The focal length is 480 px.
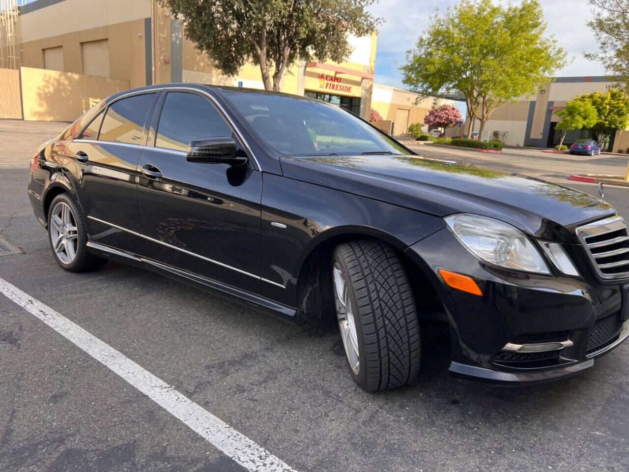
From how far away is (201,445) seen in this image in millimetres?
2045

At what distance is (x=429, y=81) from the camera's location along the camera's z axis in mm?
31781

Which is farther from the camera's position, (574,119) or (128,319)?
(574,119)

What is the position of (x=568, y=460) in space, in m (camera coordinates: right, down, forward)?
(1.06, 0.94, 2.01)

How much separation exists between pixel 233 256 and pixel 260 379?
0.74 m

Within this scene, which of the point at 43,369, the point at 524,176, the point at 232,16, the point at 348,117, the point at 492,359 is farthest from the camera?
the point at 232,16

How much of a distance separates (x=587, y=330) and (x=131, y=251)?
9.71ft

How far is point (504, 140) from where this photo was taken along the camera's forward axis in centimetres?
5462

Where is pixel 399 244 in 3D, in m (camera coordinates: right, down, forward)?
(0.39, 0.04, 2.18)

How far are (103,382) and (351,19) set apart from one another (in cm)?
1978

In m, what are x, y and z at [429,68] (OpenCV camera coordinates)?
(7.28, -10.60, 30.38)

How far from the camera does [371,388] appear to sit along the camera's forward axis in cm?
237

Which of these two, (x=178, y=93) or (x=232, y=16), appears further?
(x=232, y=16)

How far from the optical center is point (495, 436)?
217cm

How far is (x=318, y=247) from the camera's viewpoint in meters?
2.53

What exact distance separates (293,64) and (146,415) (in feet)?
77.5

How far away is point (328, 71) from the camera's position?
32.8m

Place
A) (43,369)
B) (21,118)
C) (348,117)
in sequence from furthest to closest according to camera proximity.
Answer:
1. (21,118)
2. (348,117)
3. (43,369)

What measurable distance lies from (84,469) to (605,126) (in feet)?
170

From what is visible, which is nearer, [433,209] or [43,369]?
[433,209]

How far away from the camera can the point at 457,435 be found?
2172 mm

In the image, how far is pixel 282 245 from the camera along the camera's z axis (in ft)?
8.59

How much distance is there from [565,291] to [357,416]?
3.57 ft
